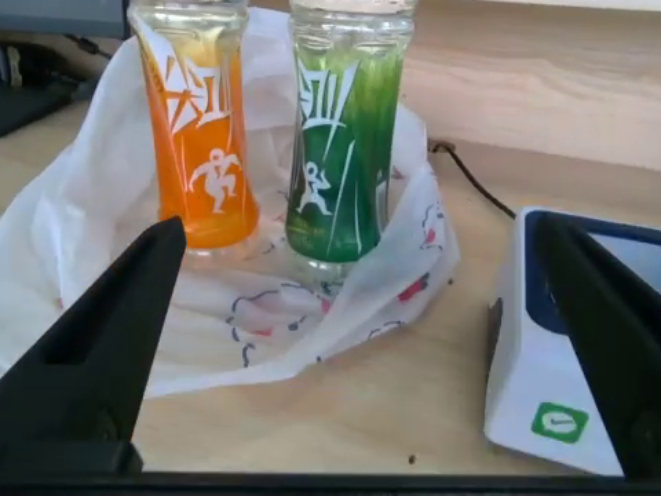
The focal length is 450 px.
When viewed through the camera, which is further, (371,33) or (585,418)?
(371,33)

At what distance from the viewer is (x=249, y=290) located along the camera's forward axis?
28.9 cm

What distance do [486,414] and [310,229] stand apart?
0.506 feet

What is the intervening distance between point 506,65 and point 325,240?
0.35 m

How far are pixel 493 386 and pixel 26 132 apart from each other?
585 millimetres

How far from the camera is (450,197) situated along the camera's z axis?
0.43 meters

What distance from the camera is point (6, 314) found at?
22.6cm

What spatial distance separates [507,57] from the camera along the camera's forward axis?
505 mm

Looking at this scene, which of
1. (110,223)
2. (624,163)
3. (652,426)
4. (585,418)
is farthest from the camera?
(624,163)

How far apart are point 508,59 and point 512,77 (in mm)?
21

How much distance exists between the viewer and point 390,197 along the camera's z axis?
1.108 feet

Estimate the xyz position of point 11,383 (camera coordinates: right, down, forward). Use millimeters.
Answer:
(-50, 21, 71)

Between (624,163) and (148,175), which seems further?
(624,163)

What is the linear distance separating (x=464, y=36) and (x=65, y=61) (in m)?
0.59

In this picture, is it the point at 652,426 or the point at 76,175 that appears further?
the point at 76,175

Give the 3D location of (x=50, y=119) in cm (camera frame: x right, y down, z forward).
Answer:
(-36.1, -16.6, 58.3)

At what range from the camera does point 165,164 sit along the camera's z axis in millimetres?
285

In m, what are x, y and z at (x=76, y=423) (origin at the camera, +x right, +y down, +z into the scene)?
(-0.039, 0.027, 0.069)

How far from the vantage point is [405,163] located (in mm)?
359

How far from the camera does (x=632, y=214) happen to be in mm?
453

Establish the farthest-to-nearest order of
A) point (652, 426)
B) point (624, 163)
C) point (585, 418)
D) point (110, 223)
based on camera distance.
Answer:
point (624, 163), point (110, 223), point (585, 418), point (652, 426)

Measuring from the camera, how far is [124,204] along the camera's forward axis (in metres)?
0.34
